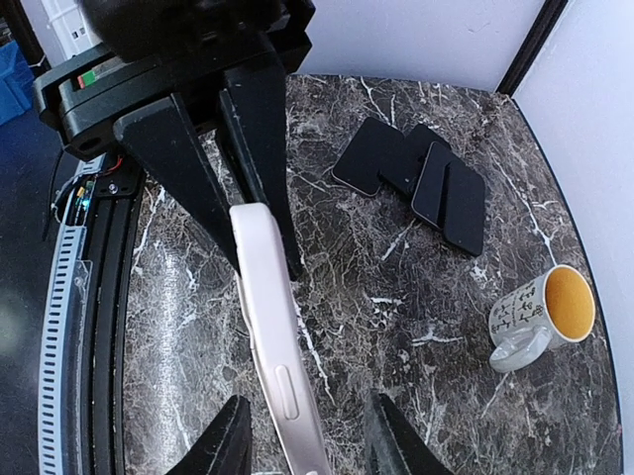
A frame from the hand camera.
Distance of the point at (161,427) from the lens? Roughly 0.312 metres.
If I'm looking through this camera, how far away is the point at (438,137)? That's 0.514 metres.
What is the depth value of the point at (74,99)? Around 0.081 metres.
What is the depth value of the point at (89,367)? Its depth is about 0.327 metres.
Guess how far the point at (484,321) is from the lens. I'd say 0.395 metres.
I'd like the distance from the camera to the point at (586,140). It's roughly 0.451 metres from the lens.
